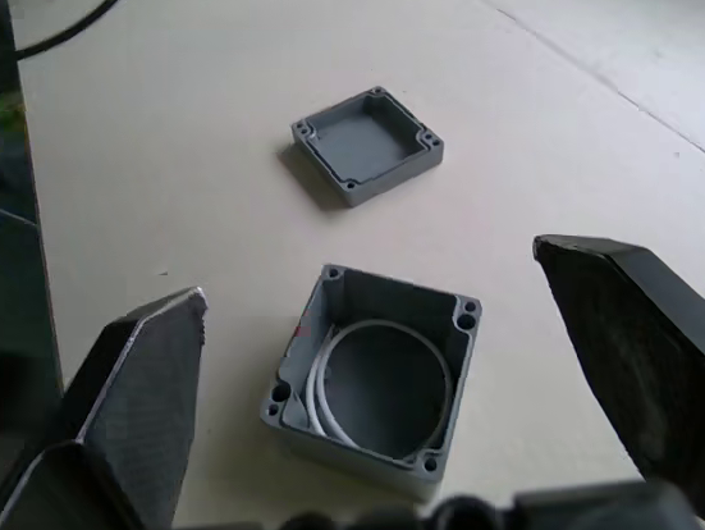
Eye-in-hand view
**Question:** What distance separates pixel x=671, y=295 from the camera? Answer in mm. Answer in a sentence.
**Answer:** The camera is separated from pixel x=671, y=295 by 70 millimetres.

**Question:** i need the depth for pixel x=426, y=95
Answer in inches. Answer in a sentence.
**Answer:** The range from the camera to pixel x=426, y=95 is 14.2 inches.

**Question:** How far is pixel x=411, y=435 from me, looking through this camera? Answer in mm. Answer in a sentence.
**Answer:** The range from the camera to pixel x=411, y=435 is 212 millimetres.

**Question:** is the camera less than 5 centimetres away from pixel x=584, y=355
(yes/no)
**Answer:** no

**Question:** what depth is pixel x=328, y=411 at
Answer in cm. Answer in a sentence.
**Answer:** The range from the camera to pixel x=328, y=411 is 21.2 centimetres.

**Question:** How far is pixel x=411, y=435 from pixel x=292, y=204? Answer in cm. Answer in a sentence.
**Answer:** The distance of pixel x=411, y=435 from pixel x=292, y=204 is about 15.6 centimetres.

